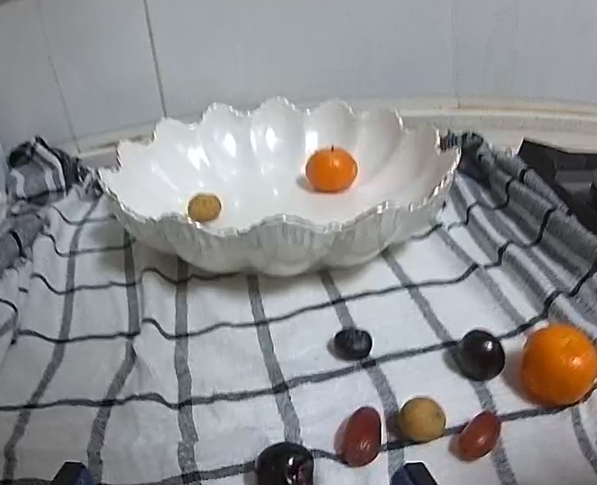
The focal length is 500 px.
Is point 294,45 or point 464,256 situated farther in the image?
point 294,45

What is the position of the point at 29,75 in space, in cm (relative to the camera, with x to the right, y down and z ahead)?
(-27.9, -19.4, 46.1)

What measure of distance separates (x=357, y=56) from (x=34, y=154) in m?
0.360

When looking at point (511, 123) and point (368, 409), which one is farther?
point (511, 123)

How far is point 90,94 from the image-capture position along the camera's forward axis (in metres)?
0.489

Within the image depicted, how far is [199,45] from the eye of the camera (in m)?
0.490

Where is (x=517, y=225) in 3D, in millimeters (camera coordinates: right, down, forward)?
(185, -21, 395)

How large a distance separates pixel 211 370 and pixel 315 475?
0.307 ft

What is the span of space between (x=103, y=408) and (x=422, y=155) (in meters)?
0.327

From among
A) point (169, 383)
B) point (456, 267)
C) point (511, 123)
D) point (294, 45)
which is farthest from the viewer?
point (511, 123)

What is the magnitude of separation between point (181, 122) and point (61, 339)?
0.990 feet

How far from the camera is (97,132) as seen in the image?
0.512 metres

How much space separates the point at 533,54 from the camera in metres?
0.553

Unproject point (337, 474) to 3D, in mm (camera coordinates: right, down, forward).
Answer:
(20, 105, 210)

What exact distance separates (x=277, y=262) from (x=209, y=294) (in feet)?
0.206

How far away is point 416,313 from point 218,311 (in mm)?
129

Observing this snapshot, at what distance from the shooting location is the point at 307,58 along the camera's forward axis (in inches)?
20.48

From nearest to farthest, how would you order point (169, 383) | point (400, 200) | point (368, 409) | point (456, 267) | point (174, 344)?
1. point (368, 409)
2. point (169, 383)
3. point (174, 344)
4. point (456, 267)
5. point (400, 200)

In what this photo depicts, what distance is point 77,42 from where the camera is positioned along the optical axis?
458 millimetres

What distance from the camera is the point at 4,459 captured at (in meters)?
0.215

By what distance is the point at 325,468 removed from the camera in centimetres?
21.2

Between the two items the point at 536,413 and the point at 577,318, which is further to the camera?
the point at 577,318

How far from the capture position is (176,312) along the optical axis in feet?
1.059
